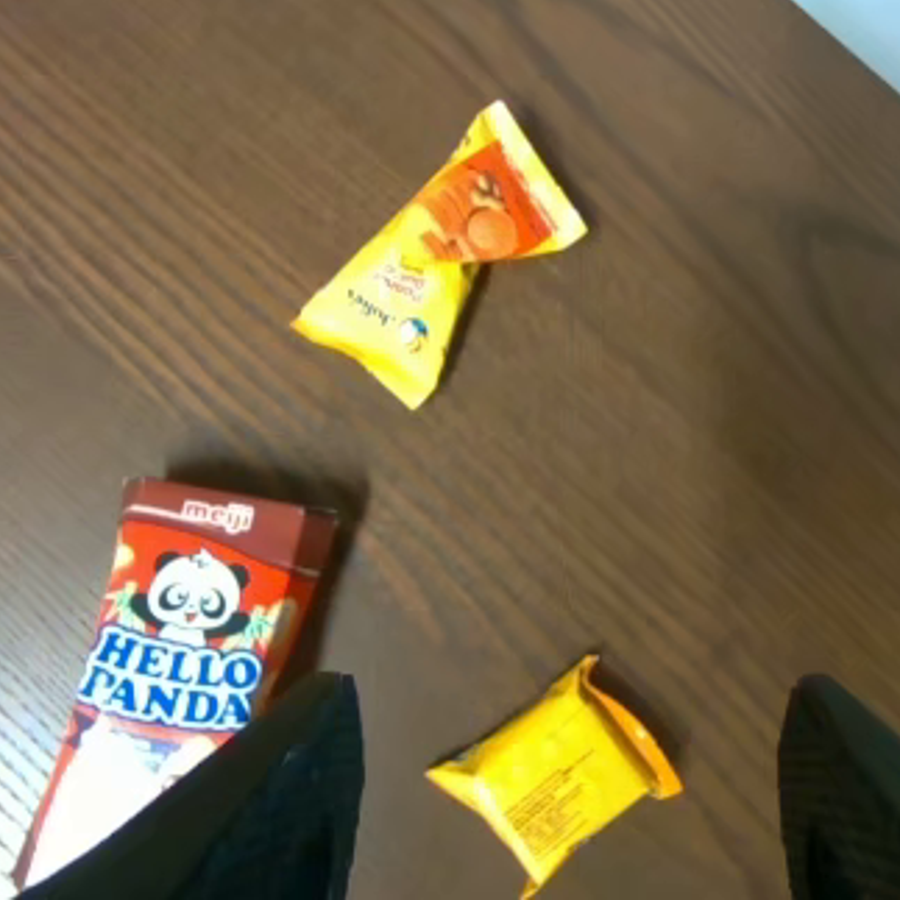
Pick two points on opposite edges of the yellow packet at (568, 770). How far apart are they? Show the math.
Physical size: about 6.9 cm
Opposite edges: (490, 828), (636, 721)
Size in pixels = sqrt((636 - 490)^2 + (828 - 721)^2) = 181 px
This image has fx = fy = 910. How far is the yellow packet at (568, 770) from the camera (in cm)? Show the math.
Depth = focal length * physical size / size in pixels = 910 * 6.9 / 181 = 34.7 cm
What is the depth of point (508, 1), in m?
0.43
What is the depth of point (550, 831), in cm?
33.8
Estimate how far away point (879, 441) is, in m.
0.42
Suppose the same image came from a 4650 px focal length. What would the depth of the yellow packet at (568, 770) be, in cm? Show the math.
Depth = focal length * physical size / size in pixels = 4650 * 6.9 / 181 = 177.3 cm
